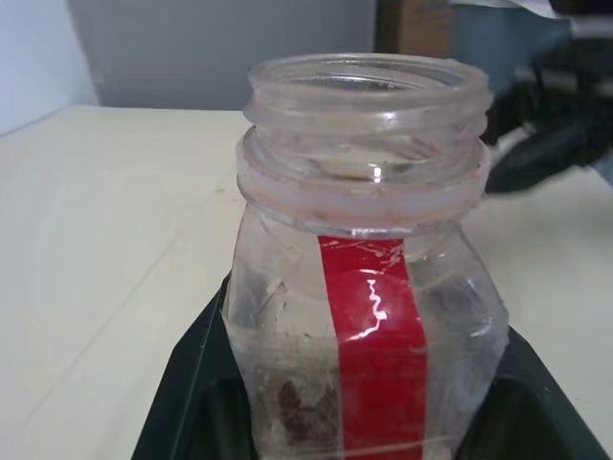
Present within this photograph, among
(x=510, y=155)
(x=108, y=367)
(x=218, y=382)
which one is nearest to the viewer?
(x=218, y=382)

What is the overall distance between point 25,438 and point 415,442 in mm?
218

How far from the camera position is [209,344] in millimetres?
66

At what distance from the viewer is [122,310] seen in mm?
260

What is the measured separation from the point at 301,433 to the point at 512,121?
0.681ft

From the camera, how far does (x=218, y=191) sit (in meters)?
0.394

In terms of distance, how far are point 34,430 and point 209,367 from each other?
19.9 cm

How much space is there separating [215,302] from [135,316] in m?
0.211

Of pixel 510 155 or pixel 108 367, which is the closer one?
pixel 510 155

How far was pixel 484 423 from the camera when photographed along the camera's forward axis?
0.064 m

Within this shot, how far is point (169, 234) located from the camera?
0.334m

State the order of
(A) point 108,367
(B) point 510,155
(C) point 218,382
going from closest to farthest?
(C) point 218,382, (B) point 510,155, (A) point 108,367

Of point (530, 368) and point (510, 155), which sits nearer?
point (530, 368)

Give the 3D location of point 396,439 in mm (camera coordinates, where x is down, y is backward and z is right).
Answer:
(34, -61, 14)

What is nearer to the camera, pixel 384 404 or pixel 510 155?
pixel 384 404

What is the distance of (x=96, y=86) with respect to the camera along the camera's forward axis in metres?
0.758

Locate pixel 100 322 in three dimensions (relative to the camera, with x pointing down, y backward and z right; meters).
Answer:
(0.061, -0.252, -0.140)

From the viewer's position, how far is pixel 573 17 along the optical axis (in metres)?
0.165

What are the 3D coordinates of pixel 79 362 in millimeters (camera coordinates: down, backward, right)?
(79, -226, -138)

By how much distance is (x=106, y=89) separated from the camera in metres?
0.764

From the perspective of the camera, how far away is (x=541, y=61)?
187 millimetres

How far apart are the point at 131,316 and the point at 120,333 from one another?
1.4 centimetres

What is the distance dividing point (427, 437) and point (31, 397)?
0.771 ft
